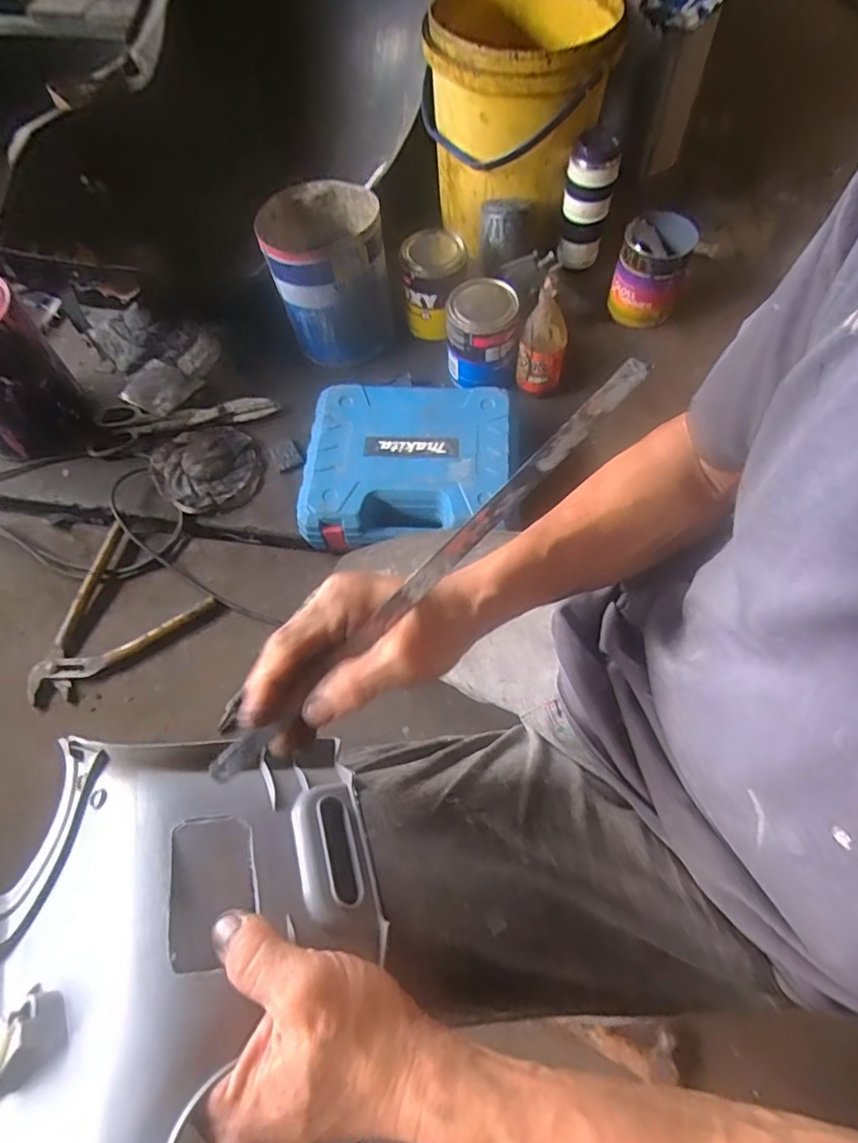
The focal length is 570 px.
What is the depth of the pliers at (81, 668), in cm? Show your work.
Edges: (31, 706), (214, 599)
Real size parallel to the image plane ≈ 27.5 cm
Size in the image = √((214 - 31)² + (706 - 599)²) = 212 px
Depth = focal length · real size / size in the image = 570 · 27.5 / 212 = 73.9 cm
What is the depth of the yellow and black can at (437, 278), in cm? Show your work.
Edges: (433, 228), (433, 342)
Real size parallel to the image plane ≈ 18.0 cm
Size in the image = 342 - 228 = 114 px
Depth = focal length · real size / size in the image = 570 · 18.0 / 114 = 90.0 cm
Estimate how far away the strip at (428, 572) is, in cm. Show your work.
Edges: (217, 779), (641, 362)
Real size parallel to the image plane ≈ 30.2 cm
Size in the image = √((641 - 217)² + (779 - 362)²) = 595 px
Depth = focal length · real size / size in the image = 570 · 30.2 / 595 = 28.9 cm
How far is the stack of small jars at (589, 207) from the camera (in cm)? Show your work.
Edges: (601, 126), (569, 271)
Real size parallel to the image plane ≈ 23.3 cm
Size in the image = √((601 - 569)² + (271 - 126)²) = 148 px
Depth = focal length · real size / size in the image = 570 · 23.3 / 148 = 89.7 cm
